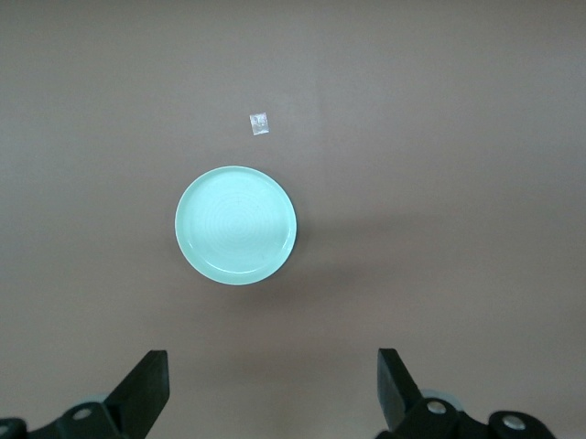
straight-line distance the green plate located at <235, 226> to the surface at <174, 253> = 108 mm
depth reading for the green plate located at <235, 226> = 552 mm
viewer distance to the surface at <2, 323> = 576 mm
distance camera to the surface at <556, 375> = 610 mm
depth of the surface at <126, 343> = 587 mm
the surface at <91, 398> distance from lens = 604 mm
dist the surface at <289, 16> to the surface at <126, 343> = 571 mm
